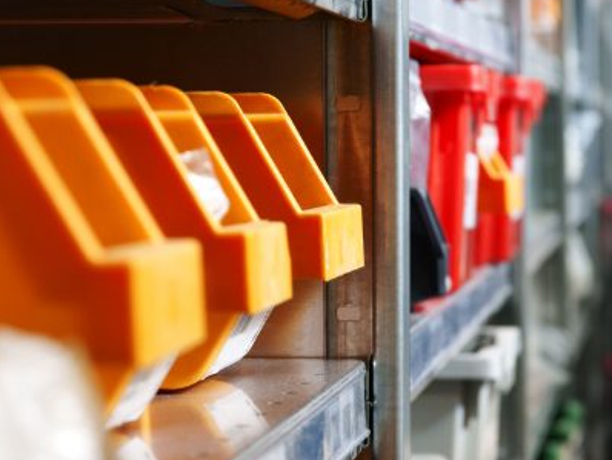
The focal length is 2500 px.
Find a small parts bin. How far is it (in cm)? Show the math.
Position in the image: (185, 213)
Edge pixels: (129, 83), (252, 339)
Size in the image = √((252 − 129)² + (339 − 83)²) = 284 px
Physical size ≈ 15.5 cm
Depth = focal length × physical size / size in the image = 2500 × 15.5 / 284 = 136.4 cm
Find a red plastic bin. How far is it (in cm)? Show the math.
Position in the image: (455, 156)
Edge pixels: (454, 65), (459, 286)
Size in the image = √((459 − 454)² + (286 − 65)²) = 221 px
Physical size ≈ 17.8 cm
Depth = focal length × physical size / size in the image = 2500 × 17.8 / 221 = 201.4 cm
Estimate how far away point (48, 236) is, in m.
1.214
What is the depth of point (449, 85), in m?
2.015
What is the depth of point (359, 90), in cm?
164.0
